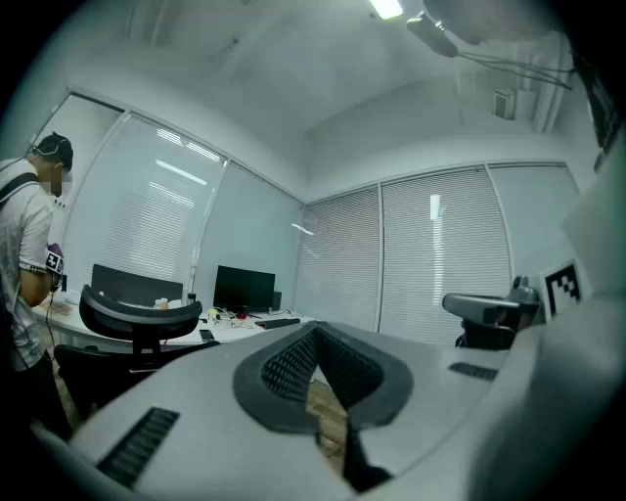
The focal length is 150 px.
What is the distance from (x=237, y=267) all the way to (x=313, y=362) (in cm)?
166.7

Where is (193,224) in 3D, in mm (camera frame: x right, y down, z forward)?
(-1194, -245, 1182)

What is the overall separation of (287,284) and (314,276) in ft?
1.359

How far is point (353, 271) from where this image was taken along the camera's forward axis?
162.9cm

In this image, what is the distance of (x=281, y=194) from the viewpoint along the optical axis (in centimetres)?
208.2

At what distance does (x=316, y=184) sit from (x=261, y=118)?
1431 millimetres

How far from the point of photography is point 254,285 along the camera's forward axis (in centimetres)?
146.1

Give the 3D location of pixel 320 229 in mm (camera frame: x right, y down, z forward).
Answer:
(63, -292, 2103)

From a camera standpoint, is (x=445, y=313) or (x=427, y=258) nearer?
(x=445, y=313)

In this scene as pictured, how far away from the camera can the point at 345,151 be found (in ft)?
6.996

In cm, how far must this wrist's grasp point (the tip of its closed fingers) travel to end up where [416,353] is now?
6.8

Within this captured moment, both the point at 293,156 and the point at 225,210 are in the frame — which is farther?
the point at 293,156

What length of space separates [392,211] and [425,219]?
0.365 metres

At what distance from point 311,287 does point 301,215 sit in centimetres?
116.3

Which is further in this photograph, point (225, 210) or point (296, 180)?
point (296, 180)

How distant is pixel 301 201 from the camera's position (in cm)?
237.0

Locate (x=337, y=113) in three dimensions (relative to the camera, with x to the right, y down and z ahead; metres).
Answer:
(0.386, -2.411, 2.029)

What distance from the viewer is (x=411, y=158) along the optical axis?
1.437 meters

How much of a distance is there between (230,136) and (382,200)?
2096 millimetres

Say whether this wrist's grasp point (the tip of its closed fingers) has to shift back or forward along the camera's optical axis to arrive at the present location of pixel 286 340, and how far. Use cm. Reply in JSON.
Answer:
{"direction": "back", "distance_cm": 2.5}

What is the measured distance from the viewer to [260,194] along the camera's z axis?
5.961 ft

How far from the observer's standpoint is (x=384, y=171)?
5.372ft

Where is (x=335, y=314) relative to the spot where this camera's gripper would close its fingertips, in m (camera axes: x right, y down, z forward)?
(0.223, 0.696, 1.499)

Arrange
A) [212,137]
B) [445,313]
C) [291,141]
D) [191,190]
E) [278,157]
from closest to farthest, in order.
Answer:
[445,313]
[191,190]
[212,137]
[278,157]
[291,141]

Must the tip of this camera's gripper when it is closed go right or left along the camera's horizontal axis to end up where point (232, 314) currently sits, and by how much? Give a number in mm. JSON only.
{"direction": "left", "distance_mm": 828}

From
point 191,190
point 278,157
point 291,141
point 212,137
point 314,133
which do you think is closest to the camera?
point 191,190

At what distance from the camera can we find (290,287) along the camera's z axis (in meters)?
2.076
